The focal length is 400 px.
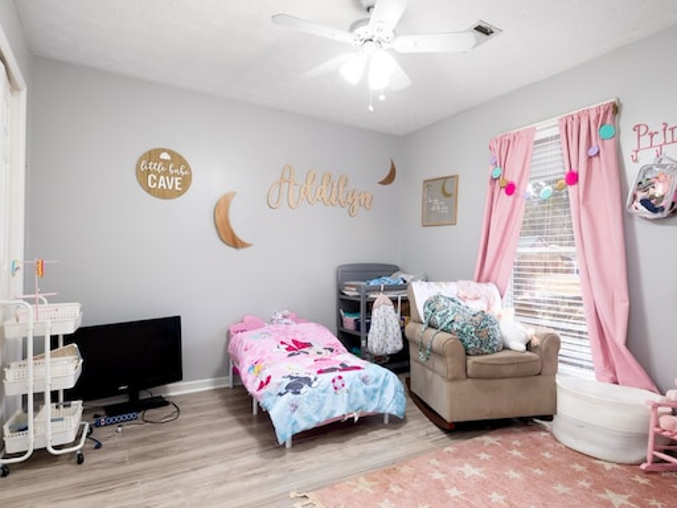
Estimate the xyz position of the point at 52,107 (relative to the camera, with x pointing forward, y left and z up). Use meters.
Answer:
(3.07, 2.08, 1.07)

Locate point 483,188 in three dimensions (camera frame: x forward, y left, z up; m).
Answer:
(3.59, -1.33, 0.60)

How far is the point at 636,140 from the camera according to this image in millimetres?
2504

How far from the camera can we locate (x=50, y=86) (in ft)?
10.0

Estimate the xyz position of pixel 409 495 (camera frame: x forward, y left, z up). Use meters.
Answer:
(1.98, -0.36, -1.21)

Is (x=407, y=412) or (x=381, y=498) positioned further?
(x=407, y=412)

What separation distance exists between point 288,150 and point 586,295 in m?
2.86

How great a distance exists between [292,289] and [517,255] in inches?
83.1

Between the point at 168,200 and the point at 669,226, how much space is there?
143 inches

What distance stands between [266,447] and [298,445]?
0.64 ft

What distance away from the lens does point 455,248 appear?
3.89 m

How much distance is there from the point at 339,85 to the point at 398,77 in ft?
3.20

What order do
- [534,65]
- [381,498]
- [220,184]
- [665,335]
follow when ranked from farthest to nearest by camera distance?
[220,184] → [534,65] → [665,335] → [381,498]

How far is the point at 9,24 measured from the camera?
2300mm

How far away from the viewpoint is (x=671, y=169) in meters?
2.30

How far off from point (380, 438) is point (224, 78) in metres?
2.94

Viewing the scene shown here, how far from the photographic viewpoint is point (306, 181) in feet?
13.3

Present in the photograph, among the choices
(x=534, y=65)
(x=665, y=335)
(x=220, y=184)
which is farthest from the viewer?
(x=220, y=184)

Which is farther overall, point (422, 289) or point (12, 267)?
point (422, 289)

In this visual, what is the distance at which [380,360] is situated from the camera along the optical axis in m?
3.94

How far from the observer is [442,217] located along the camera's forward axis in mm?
4030

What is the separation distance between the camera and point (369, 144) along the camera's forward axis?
4419mm

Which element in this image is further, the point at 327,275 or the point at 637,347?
the point at 327,275
